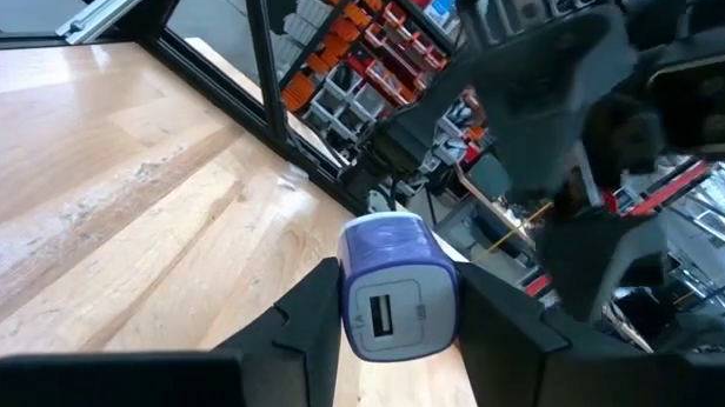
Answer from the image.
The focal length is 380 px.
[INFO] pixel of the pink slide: not in frame
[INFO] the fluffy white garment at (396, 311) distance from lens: no fluffy white garment in view
[INFO] pixel of the plug-in charger block: (394, 291)
[INFO] farther target (the surface at (414, 238), the surface at (299, 72)): the surface at (299, 72)
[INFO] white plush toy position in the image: no white plush toy visible
